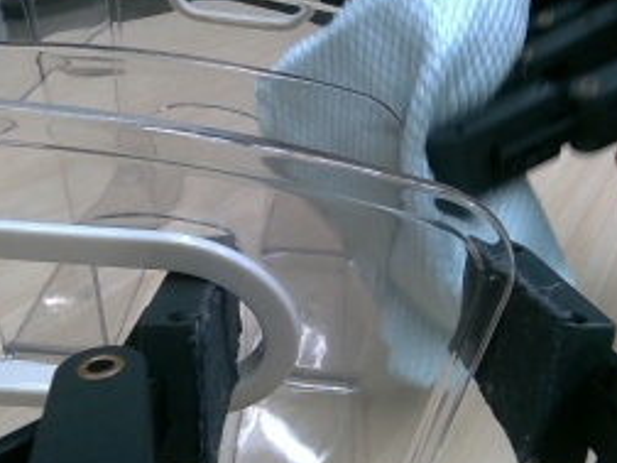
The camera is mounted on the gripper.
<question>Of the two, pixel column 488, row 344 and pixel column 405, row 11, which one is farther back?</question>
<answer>Pixel column 405, row 11.</answer>
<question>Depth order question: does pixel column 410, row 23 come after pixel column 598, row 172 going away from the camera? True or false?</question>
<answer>False.</answer>
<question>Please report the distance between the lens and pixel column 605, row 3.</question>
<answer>0.166 m.</answer>
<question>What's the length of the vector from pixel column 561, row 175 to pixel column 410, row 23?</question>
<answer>0.292 m.</answer>
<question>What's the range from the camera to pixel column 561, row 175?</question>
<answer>0.389 m.</answer>
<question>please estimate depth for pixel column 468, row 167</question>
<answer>0.147 m.</answer>
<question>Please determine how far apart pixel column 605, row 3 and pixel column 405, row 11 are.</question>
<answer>0.072 m.</answer>
